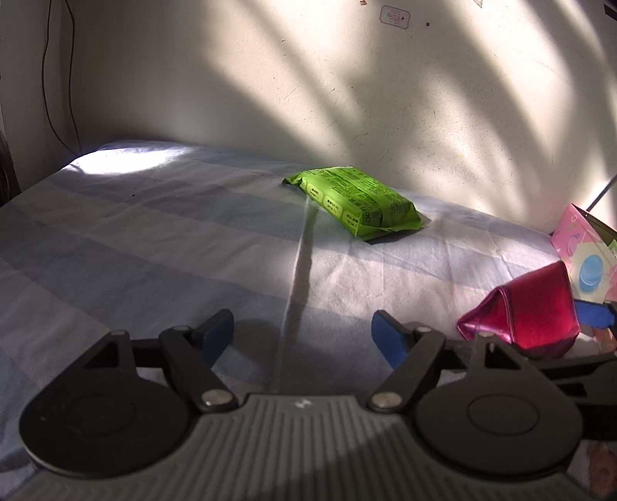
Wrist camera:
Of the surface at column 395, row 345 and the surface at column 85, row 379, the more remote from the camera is the surface at column 395, row 345.
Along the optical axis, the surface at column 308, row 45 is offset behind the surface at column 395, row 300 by 0.091 m.
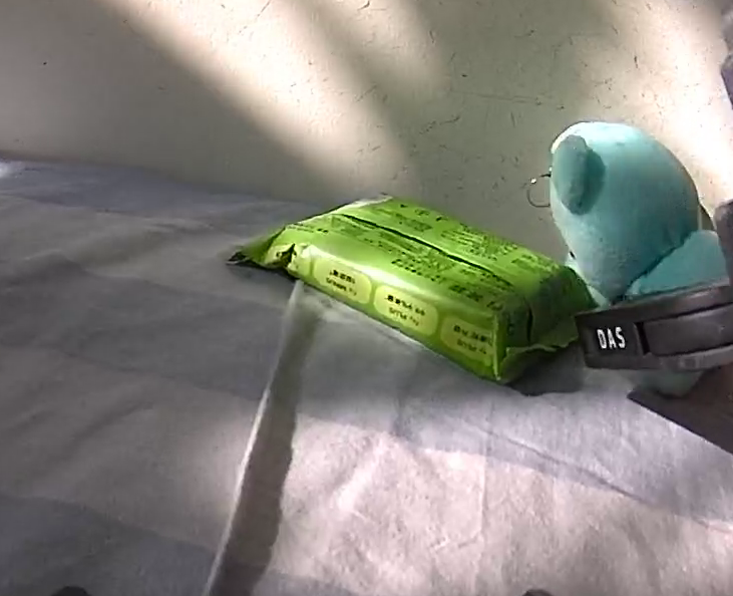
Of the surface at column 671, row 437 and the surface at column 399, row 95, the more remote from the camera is the surface at column 399, row 95.
